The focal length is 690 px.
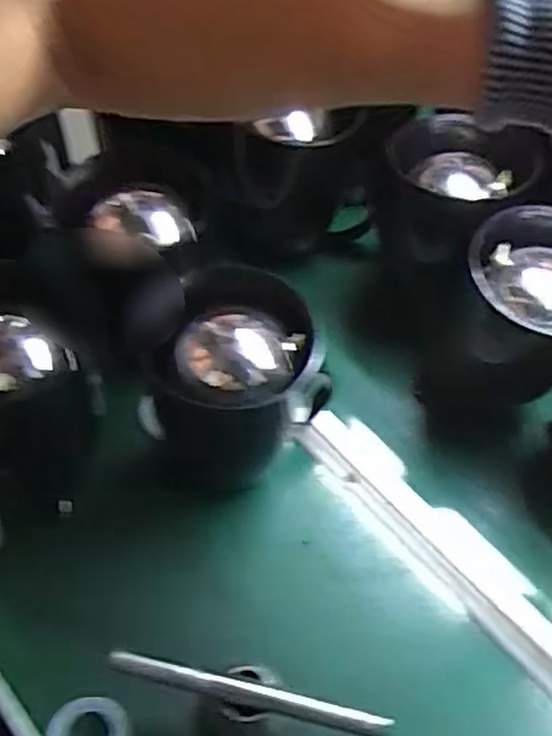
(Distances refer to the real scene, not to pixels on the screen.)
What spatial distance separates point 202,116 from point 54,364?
250 millimetres

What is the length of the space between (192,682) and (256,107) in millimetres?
380

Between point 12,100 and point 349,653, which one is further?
point 349,653

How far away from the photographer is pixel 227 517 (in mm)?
605

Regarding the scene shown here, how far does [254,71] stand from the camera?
0.960 ft

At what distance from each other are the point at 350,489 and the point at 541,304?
9.02 inches

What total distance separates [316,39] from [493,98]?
0.070 meters

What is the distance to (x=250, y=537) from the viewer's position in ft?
1.956

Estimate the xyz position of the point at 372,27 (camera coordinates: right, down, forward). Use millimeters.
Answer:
(35, -124, 262)

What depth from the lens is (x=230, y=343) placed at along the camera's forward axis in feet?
1.722

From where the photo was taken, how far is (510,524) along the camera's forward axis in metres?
0.650

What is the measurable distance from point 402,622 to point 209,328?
0.294 metres

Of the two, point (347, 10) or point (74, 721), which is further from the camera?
point (74, 721)

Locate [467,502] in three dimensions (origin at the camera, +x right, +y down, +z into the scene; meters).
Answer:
(0.187, 0.132, 0.666)

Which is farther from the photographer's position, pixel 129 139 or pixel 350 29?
pixel 129 139

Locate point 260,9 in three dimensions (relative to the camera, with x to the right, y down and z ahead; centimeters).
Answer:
(-0.6, -13.3, 26.9)

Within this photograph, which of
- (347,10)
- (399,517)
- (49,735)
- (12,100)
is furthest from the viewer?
(399,517)

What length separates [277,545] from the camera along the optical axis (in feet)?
1.954

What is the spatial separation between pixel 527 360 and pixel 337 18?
0.429 meters

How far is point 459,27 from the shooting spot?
0.253 metres

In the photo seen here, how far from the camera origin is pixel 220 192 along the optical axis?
75.5cm

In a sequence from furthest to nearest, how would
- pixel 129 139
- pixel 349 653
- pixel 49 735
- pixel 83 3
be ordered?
pixel 129 139, pixel 349 653, pixel 49 735, pixel 83 3

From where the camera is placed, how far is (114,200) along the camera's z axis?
0.595m
